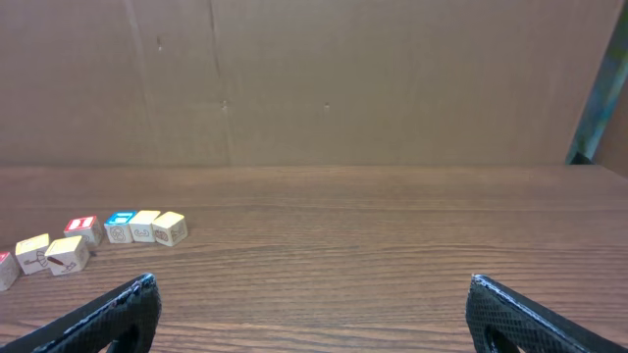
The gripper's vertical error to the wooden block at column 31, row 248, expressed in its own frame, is 6 inches down.
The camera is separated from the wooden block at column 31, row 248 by 14 inches.
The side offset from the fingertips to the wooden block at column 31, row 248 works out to 13 inches left.
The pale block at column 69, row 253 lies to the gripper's left.
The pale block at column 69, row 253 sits 14 inches from the camera.
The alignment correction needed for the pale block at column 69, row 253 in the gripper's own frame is 11 inches left and 6 inches down.
